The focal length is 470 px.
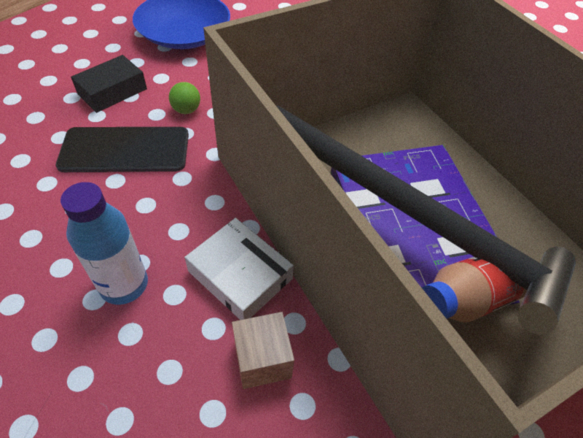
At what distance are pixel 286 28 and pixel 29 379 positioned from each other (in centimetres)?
40.2

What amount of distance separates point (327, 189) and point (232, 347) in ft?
0.619

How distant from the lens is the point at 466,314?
0.378m

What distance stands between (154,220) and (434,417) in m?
0.342

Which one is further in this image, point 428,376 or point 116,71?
point 116,71

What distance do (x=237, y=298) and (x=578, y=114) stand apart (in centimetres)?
37.1

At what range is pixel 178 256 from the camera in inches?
19.11

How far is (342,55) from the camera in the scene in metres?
0.541

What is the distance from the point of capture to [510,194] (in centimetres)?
55.3

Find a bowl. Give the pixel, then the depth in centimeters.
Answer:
(178,21), 74.0 centimeters

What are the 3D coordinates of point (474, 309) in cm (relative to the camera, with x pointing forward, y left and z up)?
(37.5, -14.6, -7.2)

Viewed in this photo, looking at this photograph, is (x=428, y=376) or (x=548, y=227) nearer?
(x=428, y=376)

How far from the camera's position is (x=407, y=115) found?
630 millimetres

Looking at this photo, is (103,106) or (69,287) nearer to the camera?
(69,287)

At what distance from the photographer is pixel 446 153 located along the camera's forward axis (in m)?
0.558

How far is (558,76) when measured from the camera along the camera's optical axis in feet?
1.507

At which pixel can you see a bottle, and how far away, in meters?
[471,290], 0.373 meters

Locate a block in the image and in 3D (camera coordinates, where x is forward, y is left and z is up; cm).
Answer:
(263, 350), at (38.4, 2.3, -10.7)

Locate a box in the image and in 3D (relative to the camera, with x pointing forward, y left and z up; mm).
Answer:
(109, 83), at (602, 233, 173)

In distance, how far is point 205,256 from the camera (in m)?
0.454

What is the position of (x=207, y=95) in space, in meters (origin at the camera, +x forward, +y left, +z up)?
(0.642, 0.115, 0.168)
